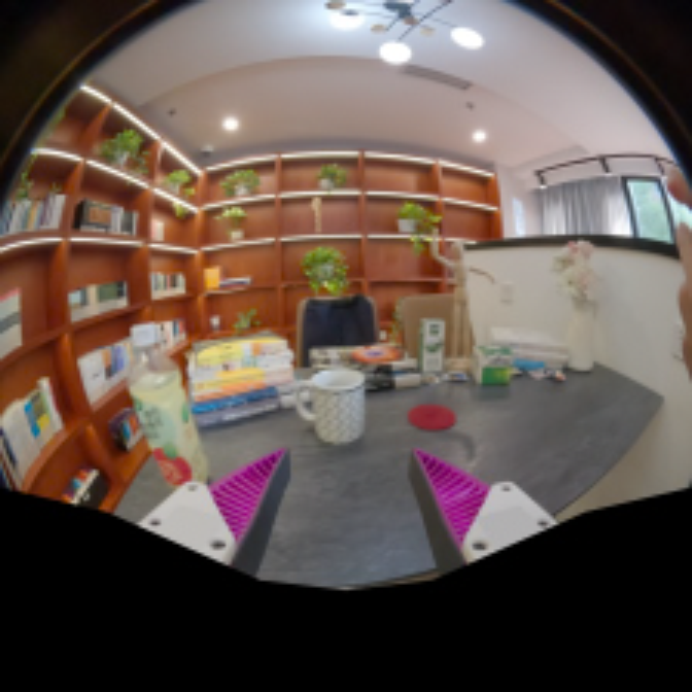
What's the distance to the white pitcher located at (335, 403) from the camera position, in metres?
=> 0.37 metres
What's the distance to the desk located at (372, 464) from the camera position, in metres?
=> 0.34 metres
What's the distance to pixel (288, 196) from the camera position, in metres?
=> 2.19 metres
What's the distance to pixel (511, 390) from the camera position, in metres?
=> 0.52 metres
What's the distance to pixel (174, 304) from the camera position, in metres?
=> 2.17 metres
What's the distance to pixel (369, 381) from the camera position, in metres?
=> 0.56 metres
